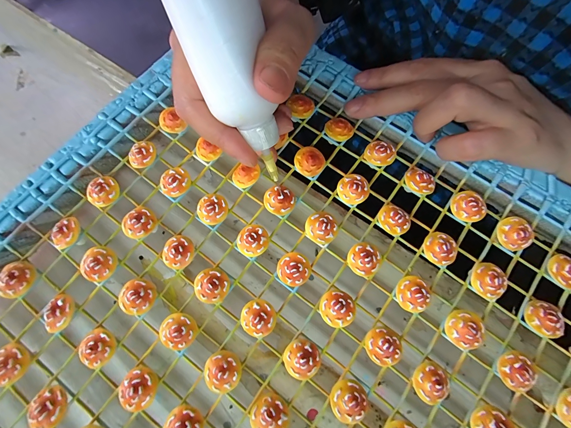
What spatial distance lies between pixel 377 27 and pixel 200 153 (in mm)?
213

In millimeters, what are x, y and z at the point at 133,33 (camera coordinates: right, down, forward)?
(-770, -915, 1357)

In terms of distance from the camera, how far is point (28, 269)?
15.7 centimetres

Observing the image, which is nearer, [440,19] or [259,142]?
[259,142]

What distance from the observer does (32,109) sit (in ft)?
0.79

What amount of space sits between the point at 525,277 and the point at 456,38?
0.16 meters

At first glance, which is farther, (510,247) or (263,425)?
(510,247)

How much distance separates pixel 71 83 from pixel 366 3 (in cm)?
28.6

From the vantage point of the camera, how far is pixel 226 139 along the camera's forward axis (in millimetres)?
132

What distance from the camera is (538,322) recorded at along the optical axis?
146mm

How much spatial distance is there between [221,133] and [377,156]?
103 mm

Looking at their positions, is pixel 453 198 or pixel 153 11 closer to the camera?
pixel 453 198

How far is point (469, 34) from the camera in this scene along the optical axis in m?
0.17

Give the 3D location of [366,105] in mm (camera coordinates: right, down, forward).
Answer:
(55, -74, 183)

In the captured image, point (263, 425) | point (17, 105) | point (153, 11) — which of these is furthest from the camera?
point (153, 11)

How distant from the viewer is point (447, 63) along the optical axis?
0.17 m

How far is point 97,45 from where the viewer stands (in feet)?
4.47

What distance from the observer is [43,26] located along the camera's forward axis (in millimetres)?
266

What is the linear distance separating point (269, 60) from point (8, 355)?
199 mm

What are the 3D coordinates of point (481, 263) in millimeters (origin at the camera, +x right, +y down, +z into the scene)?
(116, 29, 158)

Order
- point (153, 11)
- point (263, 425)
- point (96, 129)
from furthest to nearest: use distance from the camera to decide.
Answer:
point (153, 11)
point (96, 129)
point (263, 425)

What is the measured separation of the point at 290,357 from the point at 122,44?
1713mm

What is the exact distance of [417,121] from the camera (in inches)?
6.54
